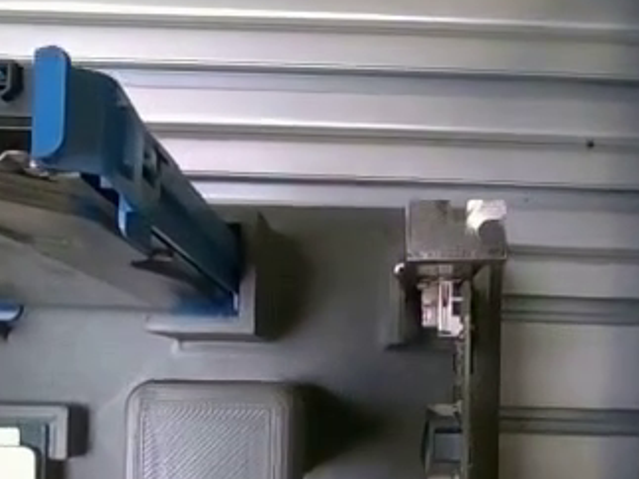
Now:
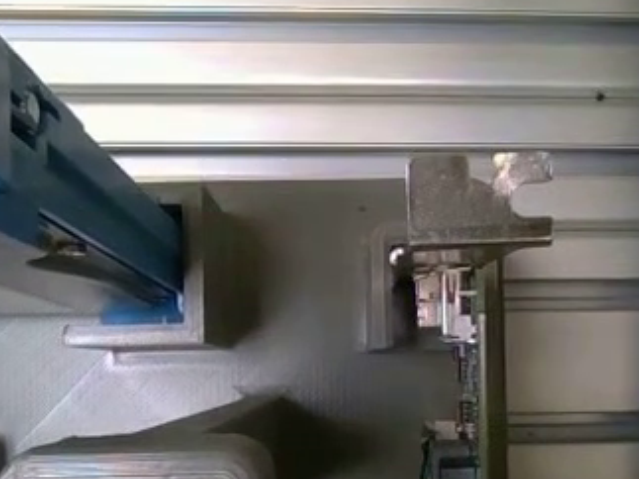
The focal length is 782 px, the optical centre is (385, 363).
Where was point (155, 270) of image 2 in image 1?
[219, 274]
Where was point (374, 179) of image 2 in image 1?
[398, 207]
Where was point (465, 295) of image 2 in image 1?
[456, 301]
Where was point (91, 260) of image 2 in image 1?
[176, 264]
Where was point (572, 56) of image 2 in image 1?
[567, 110]
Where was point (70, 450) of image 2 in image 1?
[172, 379]
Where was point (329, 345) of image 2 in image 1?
[354, 342]
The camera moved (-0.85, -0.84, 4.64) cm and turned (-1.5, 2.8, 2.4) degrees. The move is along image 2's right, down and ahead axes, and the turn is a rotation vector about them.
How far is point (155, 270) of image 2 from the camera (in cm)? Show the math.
Same point in image 1: (219, 274)
Lens distortion: small
Corrected for the turn = (219, 274) rotated by (1.5, -2.8, -2.4) degrees = (174, 260)
Shift in x = 174 - 155 = 19 px
Pixels from centre = 174 - 385 = -211 px
Depth = (focal length × move right - pixels from centre × move ahead) / shift = (782 × (-0.85) - (-211) × 4.64) / 19 = (-664.7 - (-979.04)) / 19 = 314.34 / 19 = 16.5 cm
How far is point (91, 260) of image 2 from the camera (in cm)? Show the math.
Same point in image 1: (176, 264)
Lens distortion: small
Corrected for the turn = (176, 264) rotated by (1.5, -2.8, -2.4) degrees = (129, 251)
Shift in x = 129 - 91 = 38 px
Pixels from centre = 129 - 385 = -256 px
Depth = (focal length × move right - pixels from centre × move ahead) / shift = (782 × (-0.85) - (-256) × 4.64) / 38 = (-664.7 - (-1187.84)) / 38 = 523.14 / 38 = 13.8 cm
